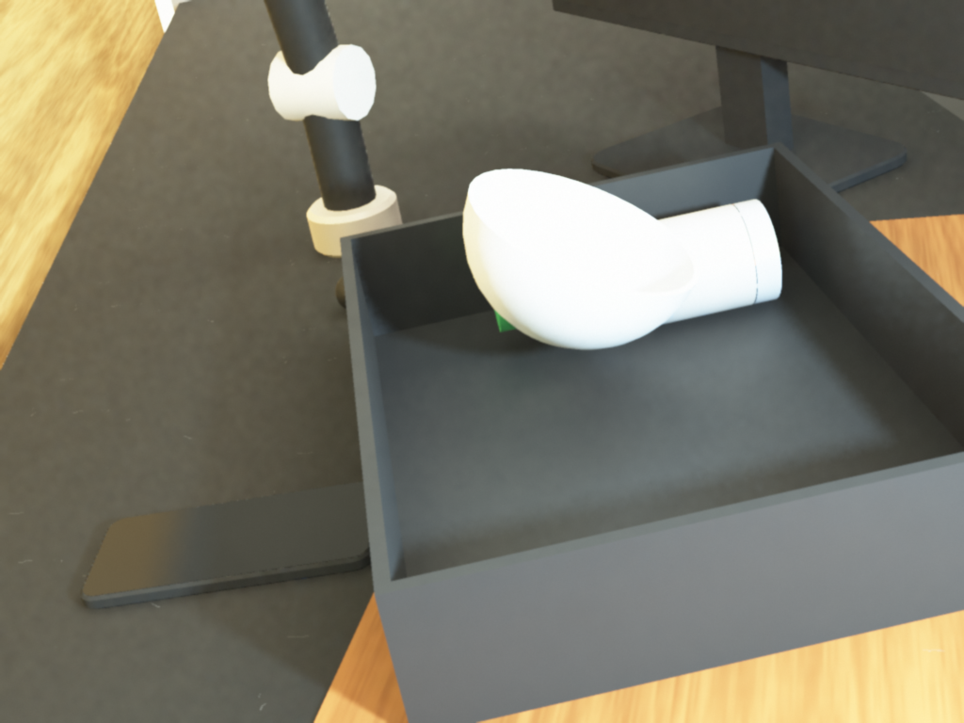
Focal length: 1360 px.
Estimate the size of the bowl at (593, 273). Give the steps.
True size ≈ 12.5 cm
Endpoints: (463, 229), (683, 303)
Size in pixels = √((683 - 463)² + (303 - 229)²) = 232 px
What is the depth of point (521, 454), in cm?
75.1
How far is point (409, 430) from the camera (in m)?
0.797
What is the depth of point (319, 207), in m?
1.078
